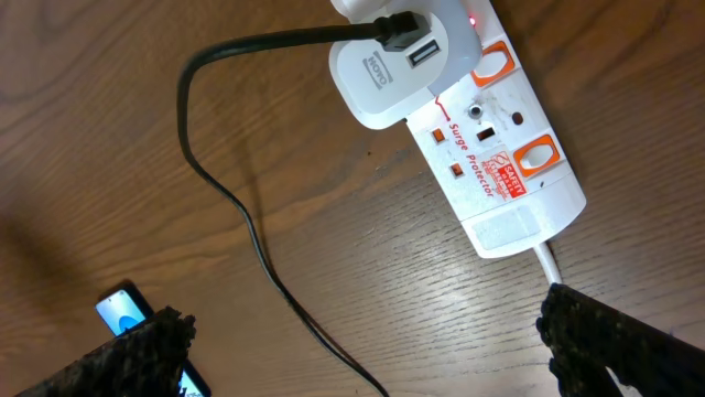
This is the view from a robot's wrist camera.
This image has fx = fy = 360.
Query: The gripper should point straight at the socket at <497, 165>. How far must it move in each in-plane direction in cm?
Result: right: 8.1, then up: 0.5
Query: Along the gripper's pointing direction, how far is the fingertip plane from the white plug at <392, 66> in cm?
Result: 10.4
Query: Which way should you move, and how far in each direction, so you point directly at the white plug at <392, 66> in cm?
Result: right: 2.0, then up: 5.7
